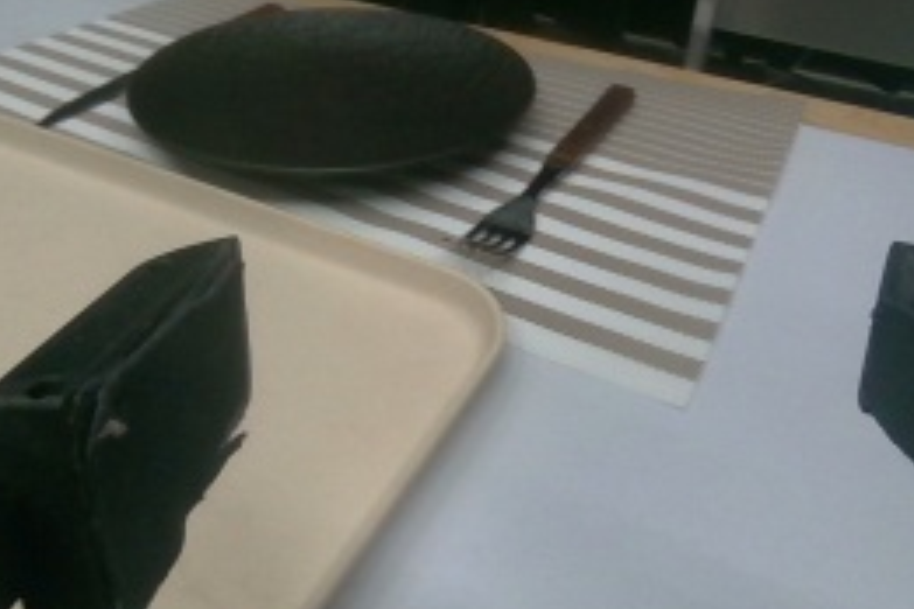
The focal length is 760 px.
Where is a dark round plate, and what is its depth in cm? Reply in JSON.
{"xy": [323, 92], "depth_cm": 41.7}
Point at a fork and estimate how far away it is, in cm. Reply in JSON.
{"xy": [502, 232], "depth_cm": 32.4}
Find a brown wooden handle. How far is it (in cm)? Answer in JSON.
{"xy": [618, 99], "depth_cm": 42.5}
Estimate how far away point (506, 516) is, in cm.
21.3
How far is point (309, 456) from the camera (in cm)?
22.3
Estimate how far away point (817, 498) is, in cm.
22.1
